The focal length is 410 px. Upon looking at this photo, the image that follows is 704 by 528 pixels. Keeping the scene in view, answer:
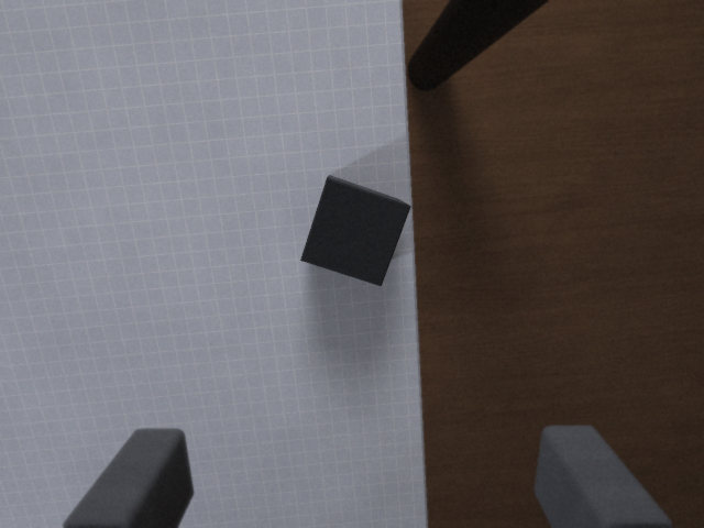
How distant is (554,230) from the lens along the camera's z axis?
1.030 m

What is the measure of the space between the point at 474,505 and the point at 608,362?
1.871ft

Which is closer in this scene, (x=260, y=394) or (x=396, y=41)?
(x=396, y=41)

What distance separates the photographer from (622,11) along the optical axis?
0.916m

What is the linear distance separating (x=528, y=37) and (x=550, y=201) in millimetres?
377

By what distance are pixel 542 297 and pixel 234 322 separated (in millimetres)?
968

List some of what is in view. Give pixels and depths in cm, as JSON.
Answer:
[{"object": "cube", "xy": [354, 230], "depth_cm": 23.5}]

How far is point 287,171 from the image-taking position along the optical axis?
0.904 feet

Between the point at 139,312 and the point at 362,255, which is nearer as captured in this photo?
the point at 362,255

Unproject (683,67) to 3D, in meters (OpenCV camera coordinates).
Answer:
(0.765, -0.453, 0.948)

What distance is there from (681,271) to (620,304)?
0.171m

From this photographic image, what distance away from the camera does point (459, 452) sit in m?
1.177

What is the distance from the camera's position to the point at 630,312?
42.89 inches

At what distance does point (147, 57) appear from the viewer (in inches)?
10.10

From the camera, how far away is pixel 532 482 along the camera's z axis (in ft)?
3.965

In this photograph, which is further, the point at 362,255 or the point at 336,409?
the point at 336,409

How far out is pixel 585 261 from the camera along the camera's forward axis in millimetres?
1052

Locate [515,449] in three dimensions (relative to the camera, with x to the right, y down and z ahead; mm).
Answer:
(469, 532, 1180)
